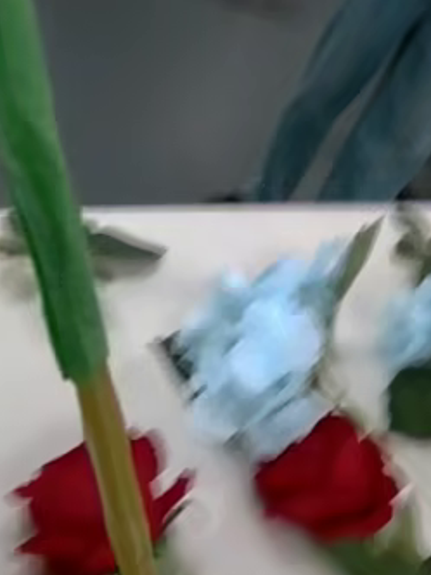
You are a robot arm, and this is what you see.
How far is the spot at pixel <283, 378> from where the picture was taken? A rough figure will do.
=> approximately 42 centimeters
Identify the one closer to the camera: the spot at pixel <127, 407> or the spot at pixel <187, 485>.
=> the spot at pixel <187, 485>
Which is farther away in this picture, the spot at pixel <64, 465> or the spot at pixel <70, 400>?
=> the spot at pixel <70, 400>
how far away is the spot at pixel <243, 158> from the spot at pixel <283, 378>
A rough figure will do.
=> approximately 195 centimeters
